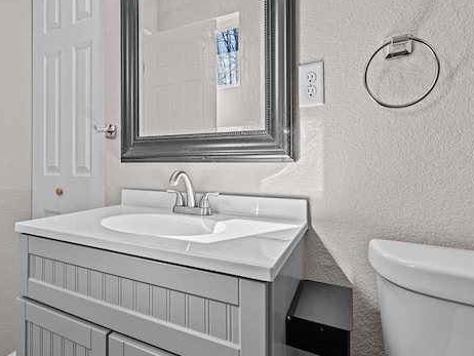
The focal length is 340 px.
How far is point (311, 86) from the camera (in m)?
0.988
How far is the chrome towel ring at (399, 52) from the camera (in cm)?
84.9
